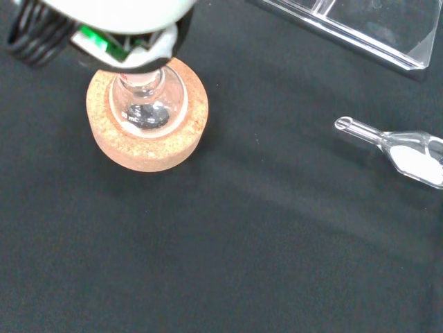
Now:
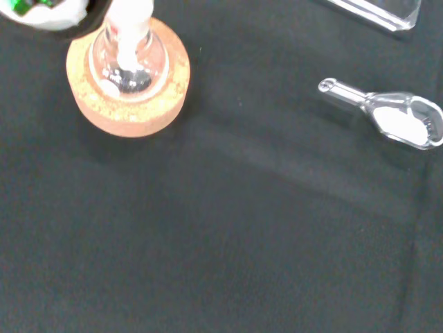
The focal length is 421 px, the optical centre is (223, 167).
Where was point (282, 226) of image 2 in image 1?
[299, 265]
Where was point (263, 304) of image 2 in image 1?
out of view
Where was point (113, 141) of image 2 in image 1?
[129, 176]
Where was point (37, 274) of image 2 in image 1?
[48, 312]
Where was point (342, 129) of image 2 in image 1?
[359, 167]
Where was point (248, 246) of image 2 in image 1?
[264, 286]
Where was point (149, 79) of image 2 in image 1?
[167, 115]
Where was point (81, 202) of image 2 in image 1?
[95, 238]
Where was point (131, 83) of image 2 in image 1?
[150, 120]
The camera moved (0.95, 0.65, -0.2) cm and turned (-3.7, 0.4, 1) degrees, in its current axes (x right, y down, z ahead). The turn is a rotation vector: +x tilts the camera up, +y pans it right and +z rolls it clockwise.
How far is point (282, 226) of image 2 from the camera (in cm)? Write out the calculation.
In image 1: (299, 265)
Lens distortion: small
With the camera's turn undone = (299, 265) rotated by (3.7, -0.4, -1) degrees = (296, 235)
Parallax in x = 296 - 282 = 14 px
Pixels from centre = 296 - 223 = 73 px
Depth = (focal length * move right - pixels from centre * move ahead) / parallax = (421 * 0.95 - 73 * (-0.2)) / 14 = (399.95 - (-14.6)) / 14 = 414.55 / 14 = 29.6 cm
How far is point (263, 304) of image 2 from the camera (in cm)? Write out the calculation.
In image 1: out of view, so can't triangulate
Depth ≈ 28.7 cm
